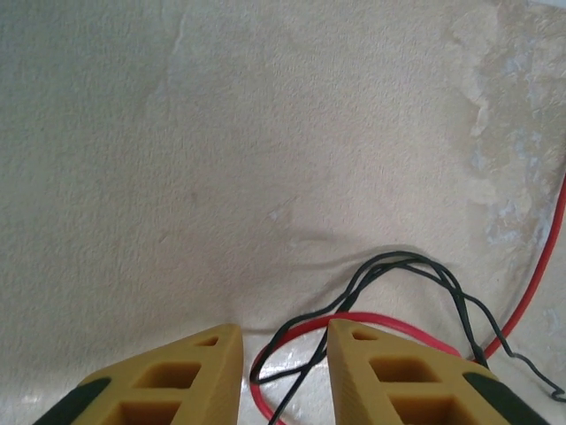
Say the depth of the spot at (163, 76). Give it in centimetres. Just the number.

9.6

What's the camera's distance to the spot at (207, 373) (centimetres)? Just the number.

6.6

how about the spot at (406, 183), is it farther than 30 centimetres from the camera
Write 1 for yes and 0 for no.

0

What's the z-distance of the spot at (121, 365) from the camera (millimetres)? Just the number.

69

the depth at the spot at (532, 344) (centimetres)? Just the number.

15.7

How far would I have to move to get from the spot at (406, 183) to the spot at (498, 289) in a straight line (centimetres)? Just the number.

6.8

